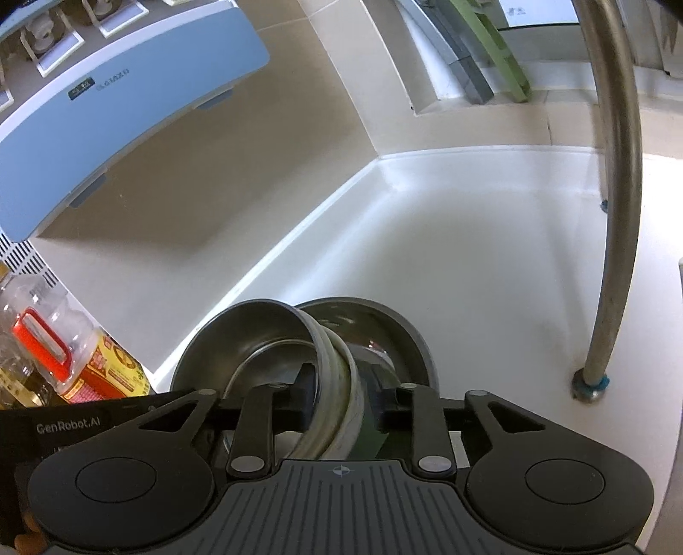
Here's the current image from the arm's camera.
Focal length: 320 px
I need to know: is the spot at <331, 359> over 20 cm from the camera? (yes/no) no
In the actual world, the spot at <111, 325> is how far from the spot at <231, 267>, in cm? 16.2 cm
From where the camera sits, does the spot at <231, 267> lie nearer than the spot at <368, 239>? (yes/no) yes
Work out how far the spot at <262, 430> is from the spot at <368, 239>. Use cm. 39.3 cm
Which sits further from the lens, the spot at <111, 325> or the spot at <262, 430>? the spot at <111, 325>
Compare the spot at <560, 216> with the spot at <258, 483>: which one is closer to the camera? the spot at <258, 483>
